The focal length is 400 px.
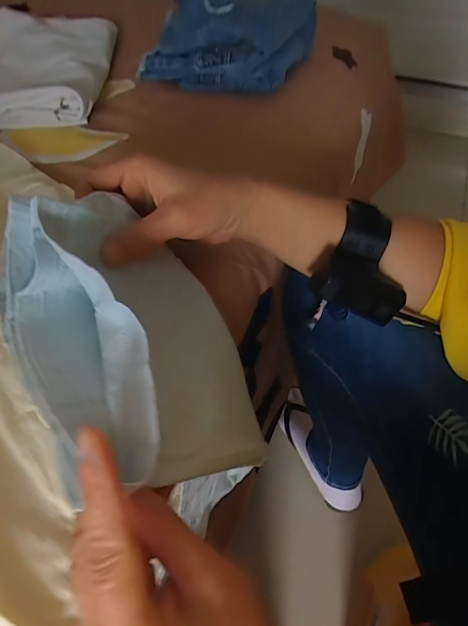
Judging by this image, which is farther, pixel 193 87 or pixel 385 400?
pixel 193 87

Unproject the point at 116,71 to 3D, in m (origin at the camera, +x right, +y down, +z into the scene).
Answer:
(-0.169, -0.345, 0.560)

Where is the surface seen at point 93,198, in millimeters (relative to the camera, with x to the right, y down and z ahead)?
(-88, -71, 244)

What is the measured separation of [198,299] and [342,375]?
17.4 cm

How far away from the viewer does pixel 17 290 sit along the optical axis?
0.223 m

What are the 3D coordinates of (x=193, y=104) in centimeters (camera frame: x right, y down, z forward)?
(-5.3, -26.8, 50.7)

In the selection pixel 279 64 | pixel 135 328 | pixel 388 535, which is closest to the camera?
pixel 135 328

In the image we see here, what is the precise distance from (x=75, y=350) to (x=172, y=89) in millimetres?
427

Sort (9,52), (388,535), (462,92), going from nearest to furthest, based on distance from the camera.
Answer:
(9,52), (388,535), (462,92)

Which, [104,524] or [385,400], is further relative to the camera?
[385,400]

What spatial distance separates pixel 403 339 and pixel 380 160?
101.8 centimetres

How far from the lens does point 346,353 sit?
1.248 feet

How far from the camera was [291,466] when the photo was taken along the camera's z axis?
684 mm

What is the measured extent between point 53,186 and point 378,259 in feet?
0.992

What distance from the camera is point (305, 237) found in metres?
0.307

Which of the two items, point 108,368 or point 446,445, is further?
point 446,445

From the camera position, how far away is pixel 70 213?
0.226 meters

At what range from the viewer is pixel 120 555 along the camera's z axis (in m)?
0.147

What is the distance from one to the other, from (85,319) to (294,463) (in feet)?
1.819

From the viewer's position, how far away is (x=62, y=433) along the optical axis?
0.561 feet

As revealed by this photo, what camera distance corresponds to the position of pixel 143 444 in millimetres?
182

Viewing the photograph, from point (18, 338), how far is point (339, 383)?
300 mm

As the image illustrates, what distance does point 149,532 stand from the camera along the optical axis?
178mm
